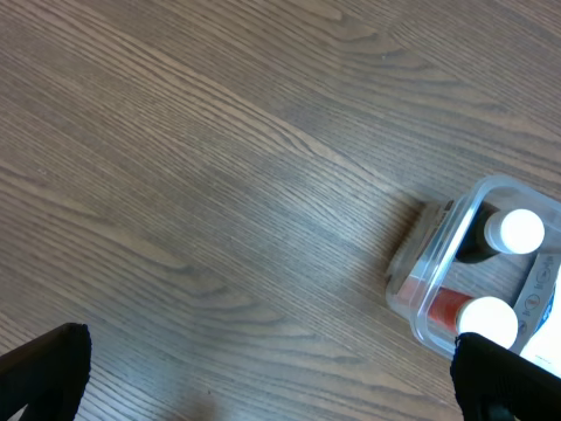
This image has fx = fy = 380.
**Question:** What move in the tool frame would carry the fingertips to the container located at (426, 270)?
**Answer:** Right 11.2 centimetres, down 8.6 centimetres and forward 15.5 centimetres

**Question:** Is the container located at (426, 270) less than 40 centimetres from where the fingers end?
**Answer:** Yes

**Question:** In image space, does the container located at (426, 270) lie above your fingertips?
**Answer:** Yes

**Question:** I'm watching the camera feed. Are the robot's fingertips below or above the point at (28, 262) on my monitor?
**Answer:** Below

